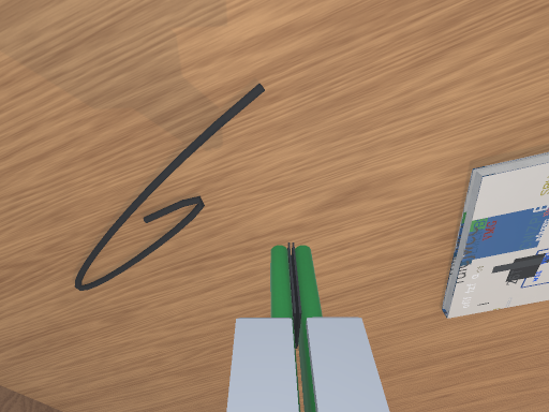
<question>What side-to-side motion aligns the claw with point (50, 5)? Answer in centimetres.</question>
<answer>Maybe 9.7 centimetres left.</answer>
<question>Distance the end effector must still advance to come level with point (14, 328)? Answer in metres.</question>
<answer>0.052 metres or so.</answer>
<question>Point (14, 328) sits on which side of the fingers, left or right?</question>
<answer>My answer: left.</answer>
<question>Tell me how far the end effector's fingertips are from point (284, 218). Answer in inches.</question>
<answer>2.6 inches from the fingertips.</answer>
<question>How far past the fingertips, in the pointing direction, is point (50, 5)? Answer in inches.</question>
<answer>It's 2.1 inches.</answer>
